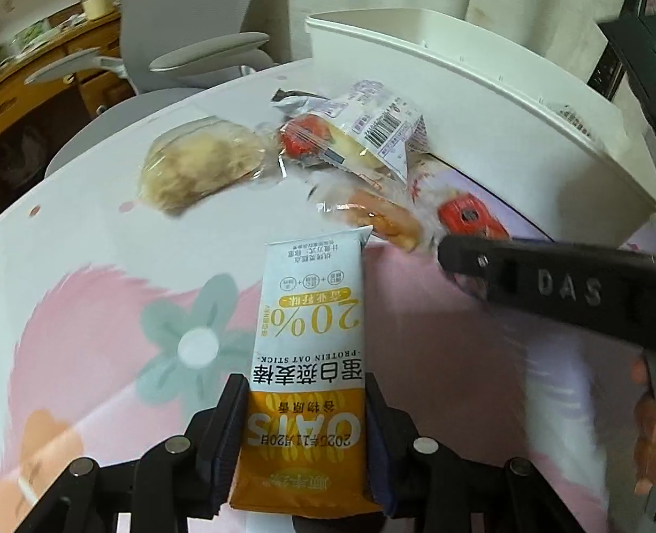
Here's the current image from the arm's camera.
- Of the pink cartoon-printed tablecloth at (74,334) and pixel (384,444), which one is farther from the camera?
= pink cartoon-printed tablecloth at (74,334)
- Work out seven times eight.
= Fifty-six
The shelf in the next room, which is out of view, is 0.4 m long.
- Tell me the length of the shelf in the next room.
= The shelf is 0.4 m long.
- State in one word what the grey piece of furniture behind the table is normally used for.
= Sitting
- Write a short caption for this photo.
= Gripper around a snack packet
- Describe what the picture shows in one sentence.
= A black gripper is positioned around an upside-down orange and white snack packet on a colourful printed table surface, with other wrapped snacks and a white bin behind it.
- Does pixel (181,64) sit beyond the 800 millimetres mark from the camera?
= No.
